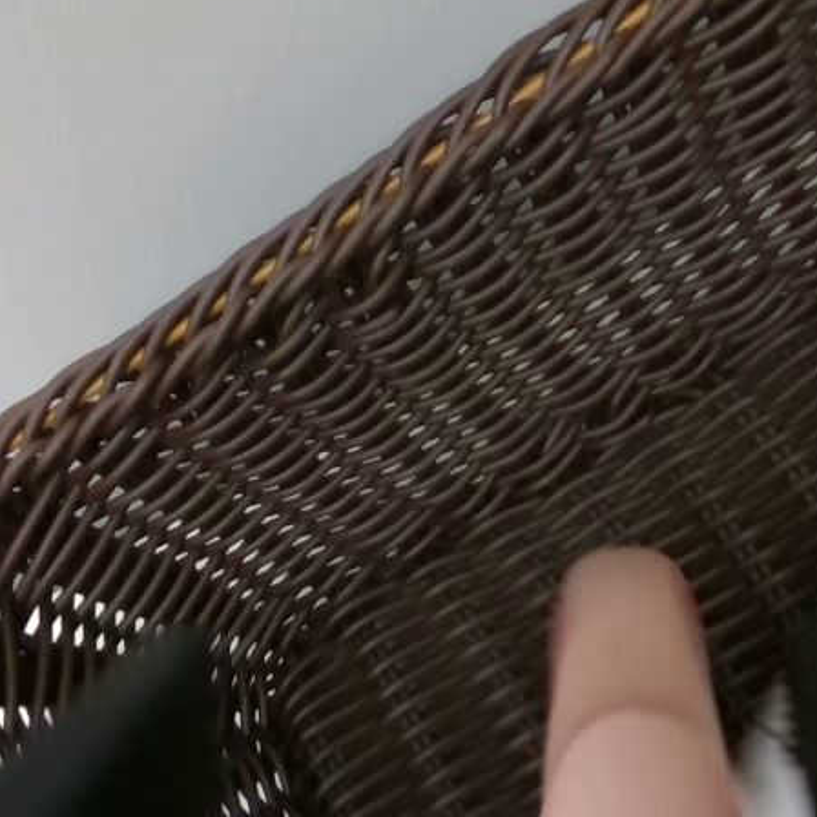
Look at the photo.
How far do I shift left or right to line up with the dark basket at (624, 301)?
right 0.031 meters

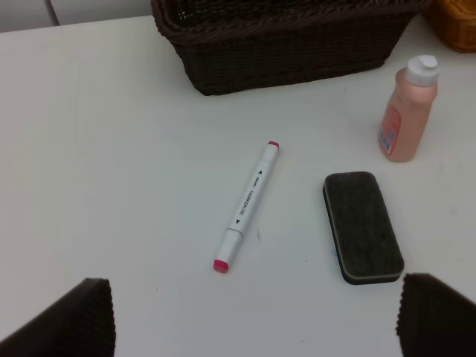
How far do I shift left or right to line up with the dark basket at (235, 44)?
left 0.008 meters

